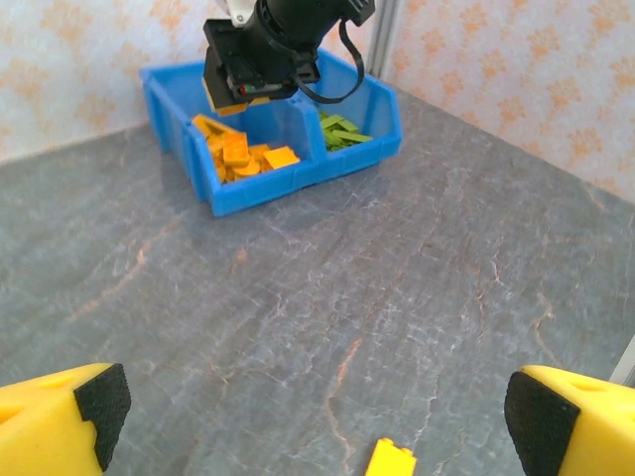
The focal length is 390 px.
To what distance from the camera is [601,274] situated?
1.631 ft

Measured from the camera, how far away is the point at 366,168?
2.017ft

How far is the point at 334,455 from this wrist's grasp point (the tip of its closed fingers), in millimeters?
262

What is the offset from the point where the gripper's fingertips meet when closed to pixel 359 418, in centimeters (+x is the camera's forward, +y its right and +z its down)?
(24.4, 4.0, 12.2)

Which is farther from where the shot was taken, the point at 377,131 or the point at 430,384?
the point at 377,131

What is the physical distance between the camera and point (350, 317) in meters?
0.41

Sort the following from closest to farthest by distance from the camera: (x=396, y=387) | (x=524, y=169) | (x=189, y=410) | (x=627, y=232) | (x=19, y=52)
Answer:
1. (x=189, y=410)
2. (x=396, y=387)
3. (x=19, y=52)
4. (x=627, y=232)
5. (x=524, y=169)

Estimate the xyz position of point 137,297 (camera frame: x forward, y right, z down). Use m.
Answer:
(0.403, -0.182, 0.060)

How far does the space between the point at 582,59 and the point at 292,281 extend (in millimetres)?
613

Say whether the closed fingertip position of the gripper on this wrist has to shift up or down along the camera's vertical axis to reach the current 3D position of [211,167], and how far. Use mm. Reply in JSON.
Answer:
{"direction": "up", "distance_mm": 115}

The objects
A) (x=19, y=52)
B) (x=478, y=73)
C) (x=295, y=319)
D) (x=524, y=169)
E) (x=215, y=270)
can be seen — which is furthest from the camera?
(x=478, y=73)

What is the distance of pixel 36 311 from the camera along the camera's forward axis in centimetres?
37.9

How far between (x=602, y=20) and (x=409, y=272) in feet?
1.70

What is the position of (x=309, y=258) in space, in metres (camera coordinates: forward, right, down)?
(0.467, -0.004, 0.023)

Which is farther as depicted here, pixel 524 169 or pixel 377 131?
pixel 524 169

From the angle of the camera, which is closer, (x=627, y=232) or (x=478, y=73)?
(x=627, y=232)

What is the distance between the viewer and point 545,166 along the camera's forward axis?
0.68 m

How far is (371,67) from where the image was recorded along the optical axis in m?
0.94

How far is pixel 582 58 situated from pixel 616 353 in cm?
49.0

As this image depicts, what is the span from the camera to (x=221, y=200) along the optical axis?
0.46m

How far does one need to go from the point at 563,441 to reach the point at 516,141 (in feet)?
2.68

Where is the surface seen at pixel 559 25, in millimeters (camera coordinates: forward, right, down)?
(641, 409, -355)

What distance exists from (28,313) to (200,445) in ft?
0.72

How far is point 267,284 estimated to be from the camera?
43.3 cm

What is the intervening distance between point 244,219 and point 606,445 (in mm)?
464

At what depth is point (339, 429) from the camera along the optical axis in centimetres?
32.9

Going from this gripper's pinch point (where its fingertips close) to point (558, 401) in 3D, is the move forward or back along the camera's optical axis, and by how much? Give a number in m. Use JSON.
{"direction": "back", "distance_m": 0.018}
